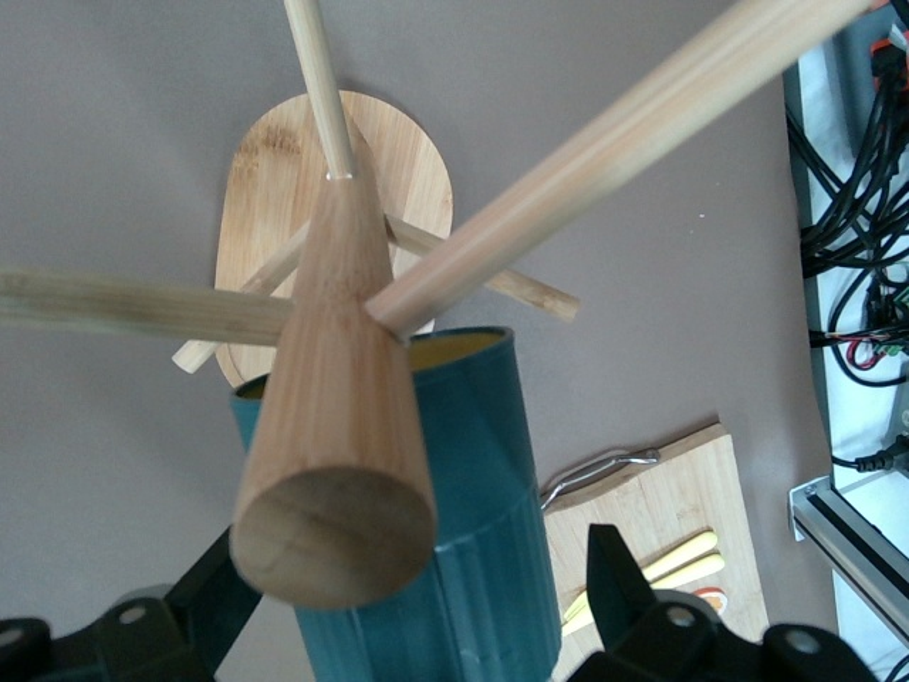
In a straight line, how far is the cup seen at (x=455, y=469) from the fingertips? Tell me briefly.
Measured from the fingertips, the cup seen at (x=455, y=469) is 6.2 centimeters away.

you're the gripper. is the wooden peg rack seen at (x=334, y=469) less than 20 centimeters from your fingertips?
yes

